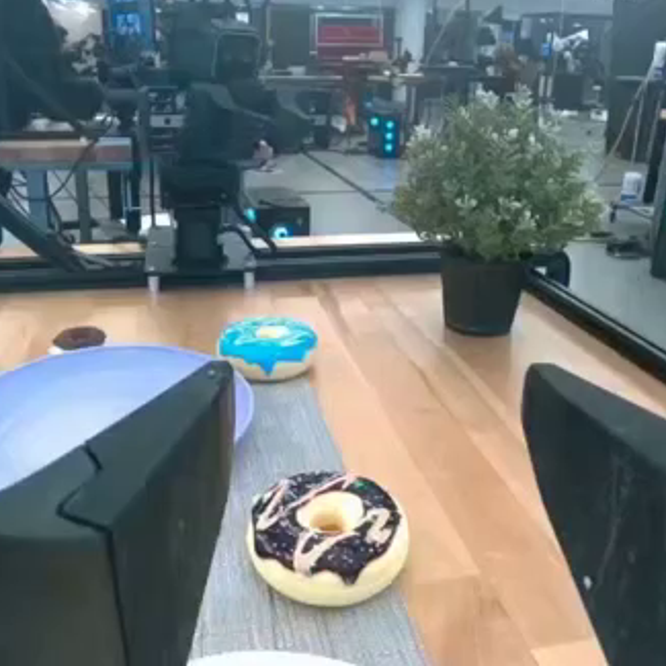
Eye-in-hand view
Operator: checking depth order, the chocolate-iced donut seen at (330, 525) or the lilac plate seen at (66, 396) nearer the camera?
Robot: the chocolate-iced donut
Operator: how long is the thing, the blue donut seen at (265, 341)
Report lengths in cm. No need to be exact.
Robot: approx. 8 centimetres
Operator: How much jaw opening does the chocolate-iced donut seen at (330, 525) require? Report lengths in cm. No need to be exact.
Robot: approx. 8 centimetres
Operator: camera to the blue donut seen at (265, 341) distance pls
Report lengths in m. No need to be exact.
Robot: approx. 0.55 metres
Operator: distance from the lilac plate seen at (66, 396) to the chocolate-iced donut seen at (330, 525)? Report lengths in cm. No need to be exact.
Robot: approx. 26 centimetres
